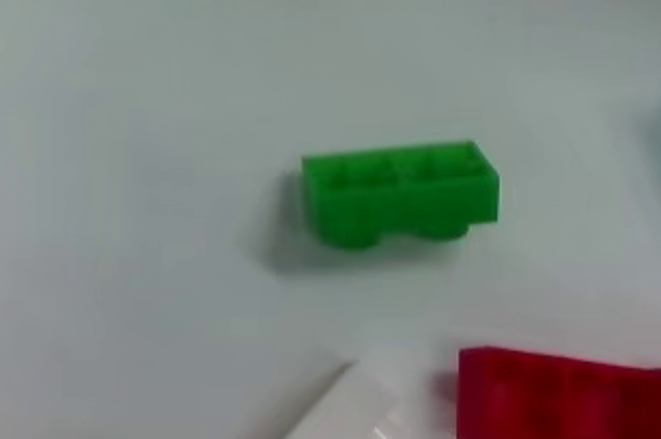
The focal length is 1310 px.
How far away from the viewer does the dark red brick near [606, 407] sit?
~222 millimeters
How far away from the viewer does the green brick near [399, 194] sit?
~224 millimeters
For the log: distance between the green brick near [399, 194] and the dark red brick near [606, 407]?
~49 millimeters
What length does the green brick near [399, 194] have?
~33 millimeters
